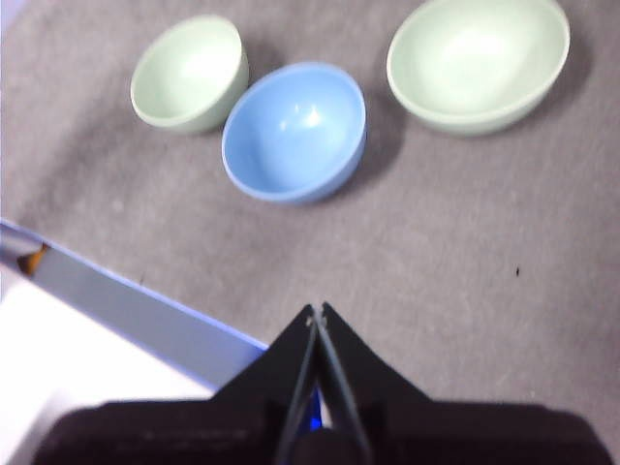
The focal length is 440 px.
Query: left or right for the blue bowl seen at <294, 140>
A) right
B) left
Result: B)
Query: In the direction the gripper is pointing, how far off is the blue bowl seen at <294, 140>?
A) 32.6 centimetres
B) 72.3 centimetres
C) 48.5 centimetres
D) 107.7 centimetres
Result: A)
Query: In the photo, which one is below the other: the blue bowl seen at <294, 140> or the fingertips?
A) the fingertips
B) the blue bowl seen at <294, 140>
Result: A)
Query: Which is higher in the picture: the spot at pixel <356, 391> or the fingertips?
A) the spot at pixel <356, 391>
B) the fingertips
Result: B)
